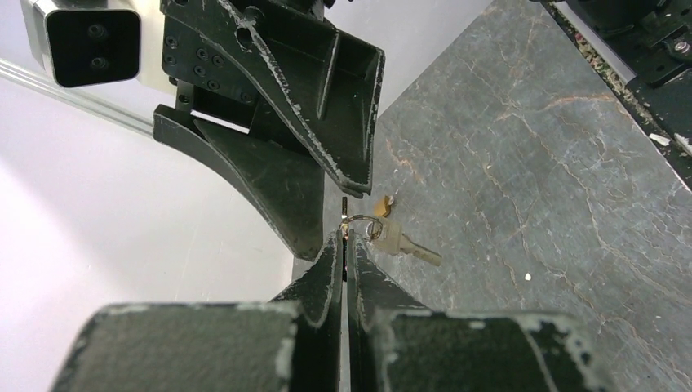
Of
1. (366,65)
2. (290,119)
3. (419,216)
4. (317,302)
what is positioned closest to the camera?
(317,302)

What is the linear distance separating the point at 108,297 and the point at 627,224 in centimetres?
76.3

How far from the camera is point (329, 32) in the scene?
16.2 cm

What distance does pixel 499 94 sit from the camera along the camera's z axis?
0.493m

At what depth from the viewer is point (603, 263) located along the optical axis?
310 mm

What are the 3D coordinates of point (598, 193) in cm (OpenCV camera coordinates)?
(23.6, -0.4, 33.6)

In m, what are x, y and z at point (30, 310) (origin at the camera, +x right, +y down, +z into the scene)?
(-0.510, 0.180, 0.556)

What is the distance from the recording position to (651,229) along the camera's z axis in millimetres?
290

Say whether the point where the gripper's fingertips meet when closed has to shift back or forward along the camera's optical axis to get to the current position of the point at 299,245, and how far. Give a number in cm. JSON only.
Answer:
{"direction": "forward", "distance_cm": 2.0}

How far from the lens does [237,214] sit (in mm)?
877

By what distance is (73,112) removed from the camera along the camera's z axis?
30.13 inches

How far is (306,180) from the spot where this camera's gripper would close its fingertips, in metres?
0.064

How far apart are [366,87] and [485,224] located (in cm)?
31.8

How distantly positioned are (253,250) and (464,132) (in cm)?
56.7

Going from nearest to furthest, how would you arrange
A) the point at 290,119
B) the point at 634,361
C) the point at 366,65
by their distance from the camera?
the point at 290,119
the point at 366,65
the point at 634,361

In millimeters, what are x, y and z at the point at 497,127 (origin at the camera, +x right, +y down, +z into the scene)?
(196, -94, 475)

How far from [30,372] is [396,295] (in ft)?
2.286

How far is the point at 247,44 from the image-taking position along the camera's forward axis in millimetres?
146

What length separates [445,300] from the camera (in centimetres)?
44.1

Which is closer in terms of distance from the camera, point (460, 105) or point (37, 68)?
point (460, 105)

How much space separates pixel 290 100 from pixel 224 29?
41 mm

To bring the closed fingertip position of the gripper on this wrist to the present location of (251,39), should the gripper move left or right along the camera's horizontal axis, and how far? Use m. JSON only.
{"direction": "left", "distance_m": 0.039}

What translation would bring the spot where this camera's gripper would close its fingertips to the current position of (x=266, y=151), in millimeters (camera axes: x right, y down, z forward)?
(-47, -45, 53)

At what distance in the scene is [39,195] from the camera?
0.645 m

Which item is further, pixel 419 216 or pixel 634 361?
pixel 419 216

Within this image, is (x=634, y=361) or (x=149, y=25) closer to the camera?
(x=149, y=25)

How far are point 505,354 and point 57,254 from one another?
79.3 cm
